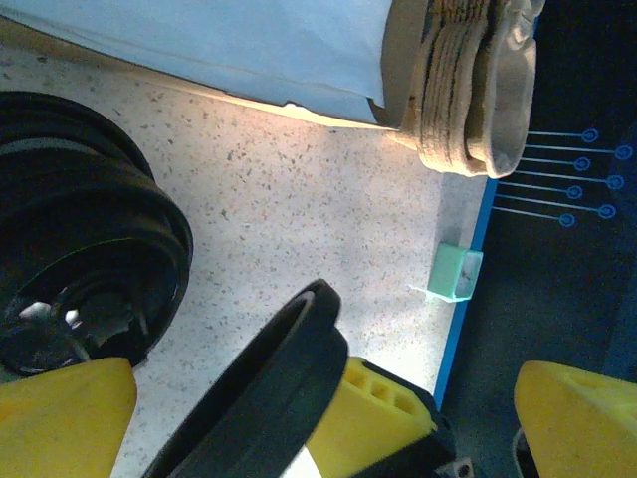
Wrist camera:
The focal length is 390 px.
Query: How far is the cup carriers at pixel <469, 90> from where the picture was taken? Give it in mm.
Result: 244 mm
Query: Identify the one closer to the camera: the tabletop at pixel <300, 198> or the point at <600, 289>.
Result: the tabletop at pixel <300, 198>
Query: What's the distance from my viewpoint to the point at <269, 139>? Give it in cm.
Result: 23.1 cm
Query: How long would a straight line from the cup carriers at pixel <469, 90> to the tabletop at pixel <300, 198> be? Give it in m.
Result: 0.128 m
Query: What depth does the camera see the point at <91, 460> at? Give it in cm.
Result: 7.8 cm
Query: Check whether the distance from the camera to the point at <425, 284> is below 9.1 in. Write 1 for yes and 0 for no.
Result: 0
